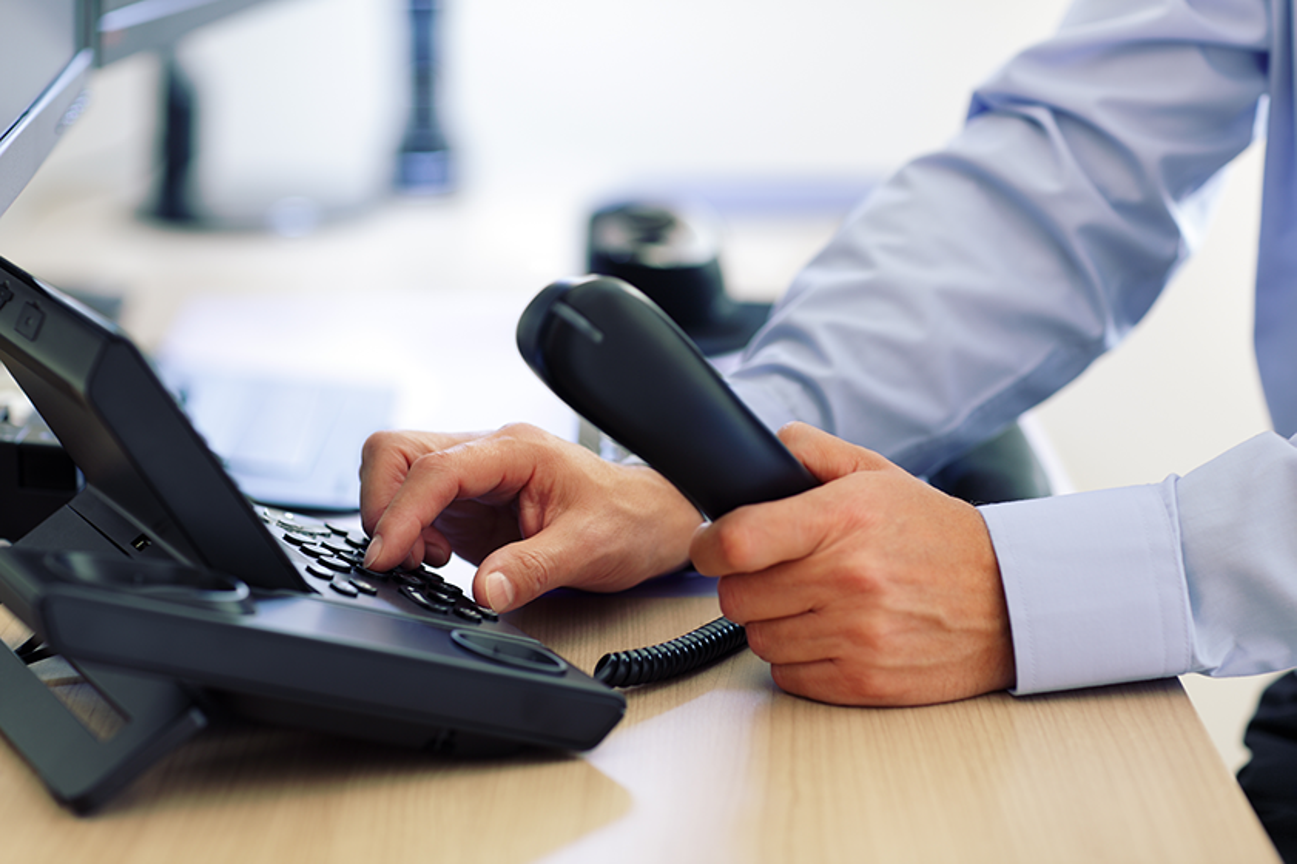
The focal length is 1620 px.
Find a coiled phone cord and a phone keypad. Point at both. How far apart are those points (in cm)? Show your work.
Coiled phone cord: at (671, 656), depth ≈ 65.7 cm
Phone keypad: at (361, 582), depth ≈ 61.9 cm
Offset across the image ≈ 12.3 cm
Depth offset = 65.7 − 61.9 = 3.8 cm
Distance = √(offset across the image² + depth offset²) = √(12.3² + 3.8²) = 12.9 cm
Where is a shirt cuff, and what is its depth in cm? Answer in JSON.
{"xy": [1094, 587], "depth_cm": 66.1}
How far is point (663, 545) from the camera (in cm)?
74.7
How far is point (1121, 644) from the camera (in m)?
0.647
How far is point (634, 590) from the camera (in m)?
0.751
